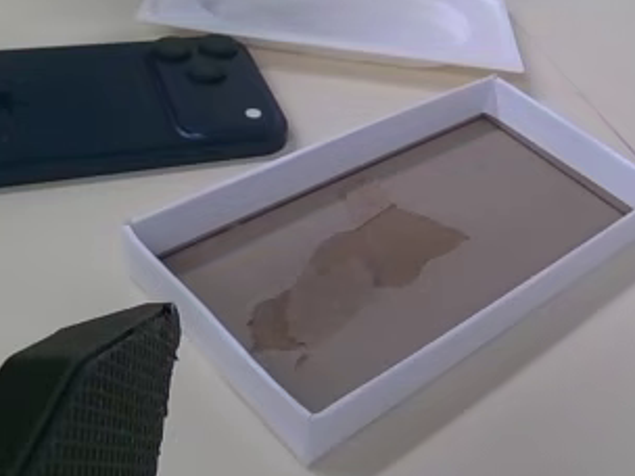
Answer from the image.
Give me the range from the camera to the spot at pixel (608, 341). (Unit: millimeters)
240 mm

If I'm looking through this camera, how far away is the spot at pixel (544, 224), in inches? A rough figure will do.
11 in

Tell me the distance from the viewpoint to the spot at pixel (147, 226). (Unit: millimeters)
253 mm

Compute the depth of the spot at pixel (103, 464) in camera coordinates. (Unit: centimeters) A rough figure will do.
8 cm

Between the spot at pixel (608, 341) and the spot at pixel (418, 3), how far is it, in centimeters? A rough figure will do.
21 cm

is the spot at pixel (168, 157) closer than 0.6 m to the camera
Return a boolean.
true

